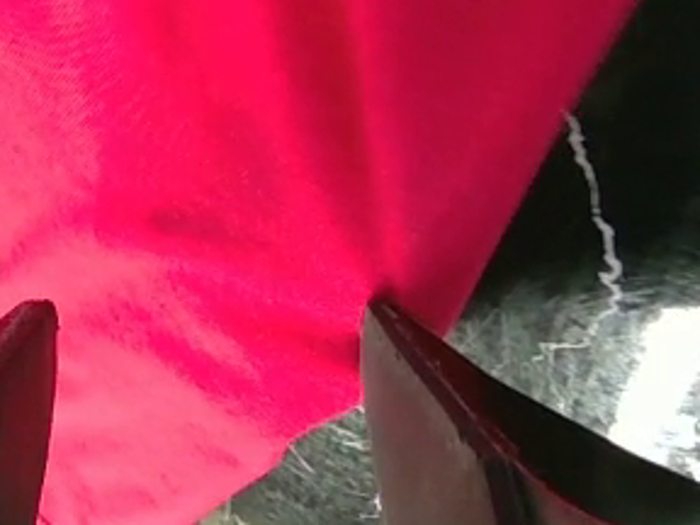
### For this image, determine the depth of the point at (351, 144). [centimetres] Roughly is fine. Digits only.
12

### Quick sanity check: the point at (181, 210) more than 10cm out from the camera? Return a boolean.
True

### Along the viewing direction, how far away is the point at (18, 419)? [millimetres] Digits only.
118

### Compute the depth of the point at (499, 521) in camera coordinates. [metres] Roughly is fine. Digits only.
0.08

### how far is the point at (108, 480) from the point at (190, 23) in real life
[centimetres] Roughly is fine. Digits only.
13

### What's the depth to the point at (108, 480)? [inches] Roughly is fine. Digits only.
8

